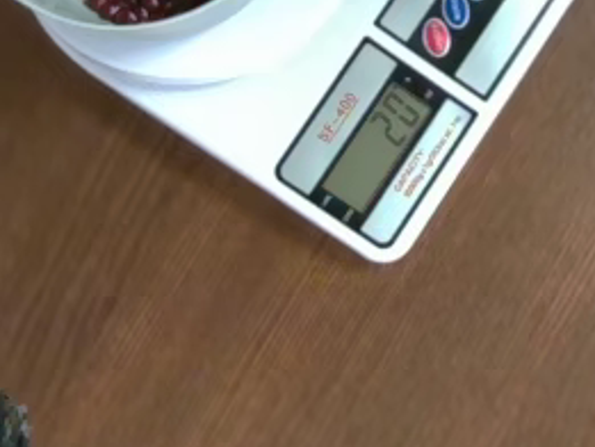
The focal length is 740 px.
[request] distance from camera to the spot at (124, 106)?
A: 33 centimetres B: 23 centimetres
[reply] A
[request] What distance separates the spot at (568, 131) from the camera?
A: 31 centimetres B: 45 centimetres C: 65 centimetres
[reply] A
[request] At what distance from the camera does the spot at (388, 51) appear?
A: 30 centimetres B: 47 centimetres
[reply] A
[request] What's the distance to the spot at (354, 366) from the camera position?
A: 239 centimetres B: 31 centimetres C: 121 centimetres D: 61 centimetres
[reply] B
